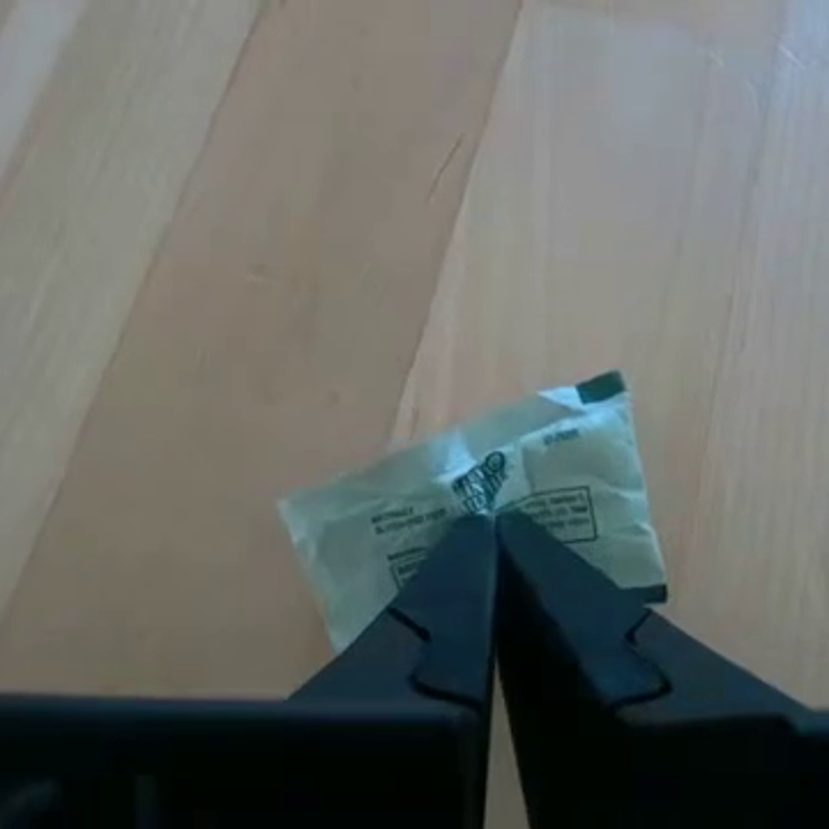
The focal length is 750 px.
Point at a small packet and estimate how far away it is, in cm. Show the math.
Location: (540, 459)
Opposite edges: (296, 547), (644, 478)
Span in pixels = √((644 − 296)² + (547 − 478)²) = 355 px
Real span ≈ 4.8 cm
Depth = focal length × real span / span in pixels = 750 × 4.8 / 355 = 10.1 cm
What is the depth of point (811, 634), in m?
0.095
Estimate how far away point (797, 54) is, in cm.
11.8
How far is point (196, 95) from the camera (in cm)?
11.8
